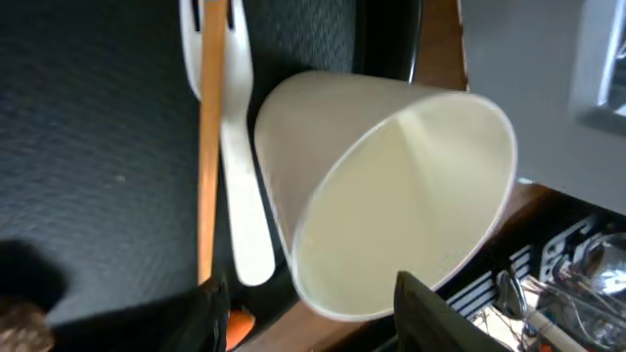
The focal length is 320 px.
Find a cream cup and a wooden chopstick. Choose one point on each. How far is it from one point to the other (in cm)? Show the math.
Cream cup: at (392, 196), depth ≈ 13.3 cm
Wooden chopstick: at (208, 147), depth ≈ 13.4 cm
Gap in the image plane ≈ 8.0 cm
Depth gap = 13.4 − 13.3 = 0.1 cm
Distance = √(gap in the image plane² + depth gap²) = √(8.0² + 0.1²) = 8.0 cm
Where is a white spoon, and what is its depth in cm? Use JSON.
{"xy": [240, 147], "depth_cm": 14.4}
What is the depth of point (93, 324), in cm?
16.8
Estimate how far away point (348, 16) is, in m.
0.144
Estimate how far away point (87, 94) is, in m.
0.120
